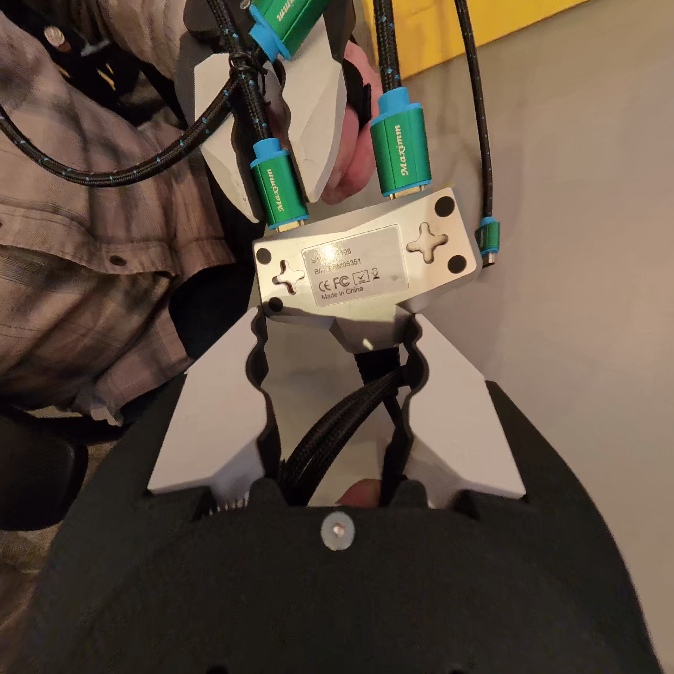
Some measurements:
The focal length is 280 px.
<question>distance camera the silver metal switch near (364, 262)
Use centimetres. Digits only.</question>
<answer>11.7</answer>
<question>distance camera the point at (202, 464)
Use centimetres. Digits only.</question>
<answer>6.4</answer>
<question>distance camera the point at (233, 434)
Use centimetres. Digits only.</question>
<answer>7.1</answer>
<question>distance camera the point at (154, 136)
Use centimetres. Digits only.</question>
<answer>35.2</answer>
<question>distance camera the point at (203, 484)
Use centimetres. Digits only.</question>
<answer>6.1</answer>
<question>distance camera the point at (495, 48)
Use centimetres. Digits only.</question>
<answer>26.8</answer>
